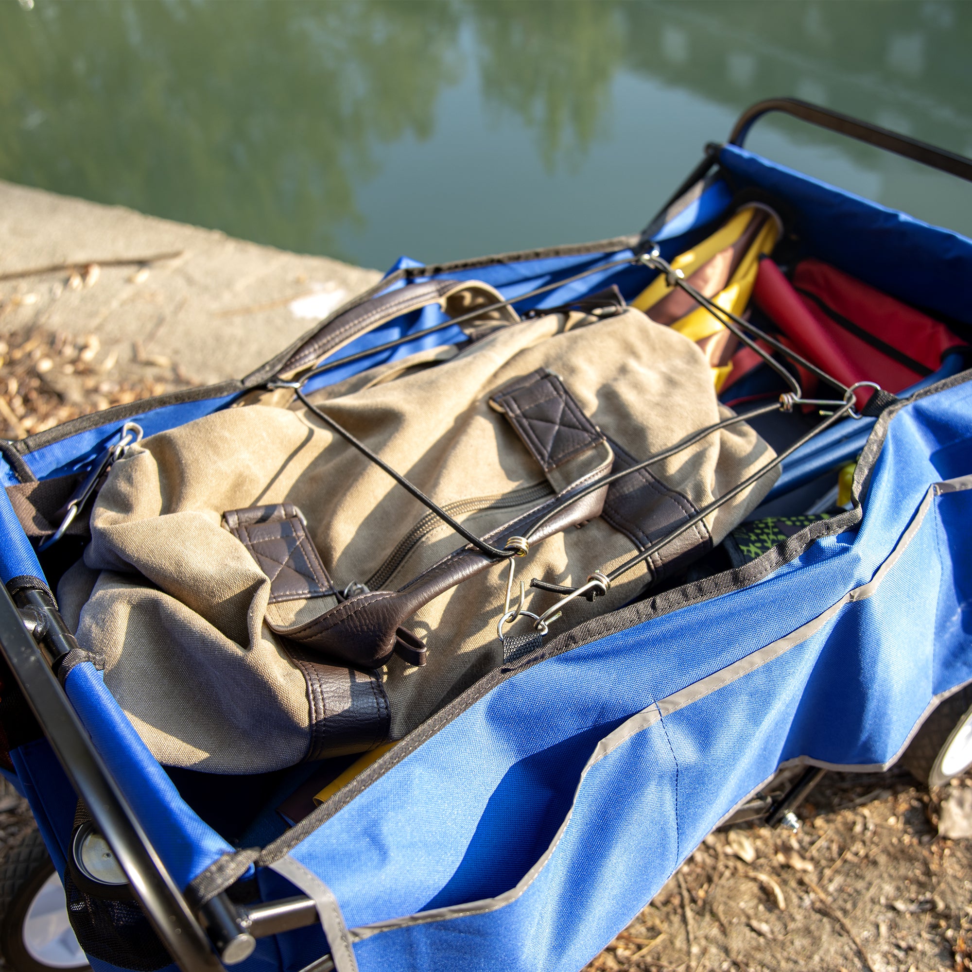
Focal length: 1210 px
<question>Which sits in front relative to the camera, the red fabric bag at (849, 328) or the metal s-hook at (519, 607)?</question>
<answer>metal s-hook</answer>
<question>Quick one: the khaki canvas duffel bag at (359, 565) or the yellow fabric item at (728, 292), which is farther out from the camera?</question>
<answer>yellow fabric item</answer>
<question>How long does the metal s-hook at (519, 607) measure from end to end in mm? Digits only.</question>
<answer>67</answer>
